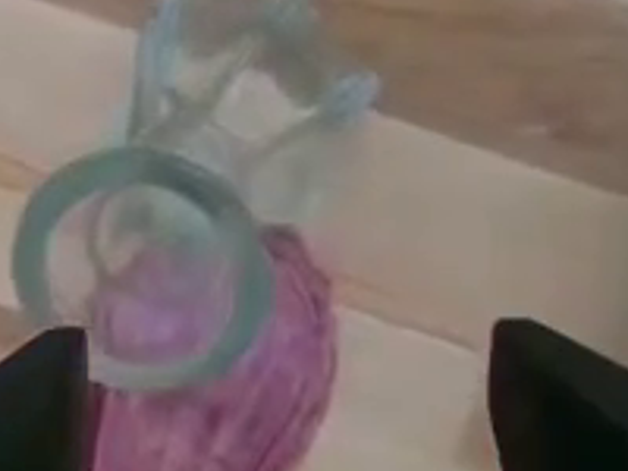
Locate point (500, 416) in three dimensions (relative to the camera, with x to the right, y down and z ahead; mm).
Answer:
(18, 18, 104)

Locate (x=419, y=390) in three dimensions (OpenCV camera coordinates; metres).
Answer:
(0.028, 0.043, 0.291)

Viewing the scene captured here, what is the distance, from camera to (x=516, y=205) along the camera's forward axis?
27.0 centimetres

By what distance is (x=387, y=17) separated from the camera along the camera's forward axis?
0.835 feet

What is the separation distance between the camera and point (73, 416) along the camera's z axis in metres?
0.092

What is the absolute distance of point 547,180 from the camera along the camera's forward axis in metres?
0.267

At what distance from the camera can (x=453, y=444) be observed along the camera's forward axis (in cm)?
29.6

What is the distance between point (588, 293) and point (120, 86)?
134 mm

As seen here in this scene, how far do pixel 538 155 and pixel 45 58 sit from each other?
0.130m

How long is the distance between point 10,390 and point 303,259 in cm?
19.4

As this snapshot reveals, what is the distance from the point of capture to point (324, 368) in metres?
0.286

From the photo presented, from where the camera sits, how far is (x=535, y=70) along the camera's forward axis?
25.7 centimetres

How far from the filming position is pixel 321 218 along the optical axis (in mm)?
274

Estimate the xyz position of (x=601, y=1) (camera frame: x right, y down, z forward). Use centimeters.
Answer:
(6.8, -5.6, 25.0)

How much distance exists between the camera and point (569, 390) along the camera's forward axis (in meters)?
0.090
